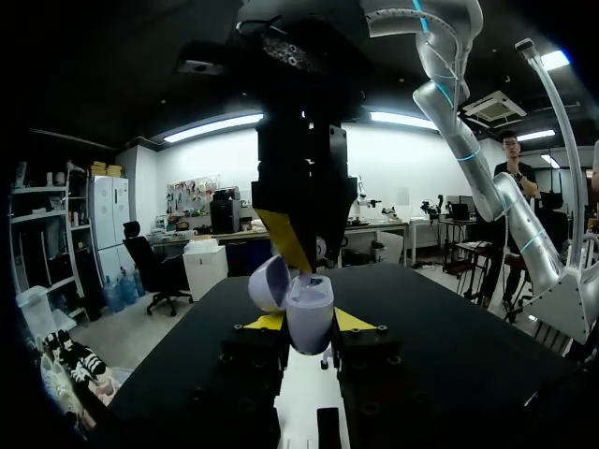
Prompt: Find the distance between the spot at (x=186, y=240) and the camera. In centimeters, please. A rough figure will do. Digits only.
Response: 235

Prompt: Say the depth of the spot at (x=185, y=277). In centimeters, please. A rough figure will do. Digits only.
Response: 214

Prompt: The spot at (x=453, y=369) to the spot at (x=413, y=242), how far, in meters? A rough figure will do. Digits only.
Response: 2.90

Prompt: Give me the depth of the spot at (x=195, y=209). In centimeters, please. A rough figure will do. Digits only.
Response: 295

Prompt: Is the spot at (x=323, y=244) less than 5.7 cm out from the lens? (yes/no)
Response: no

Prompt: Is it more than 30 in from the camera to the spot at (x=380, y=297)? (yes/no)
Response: no

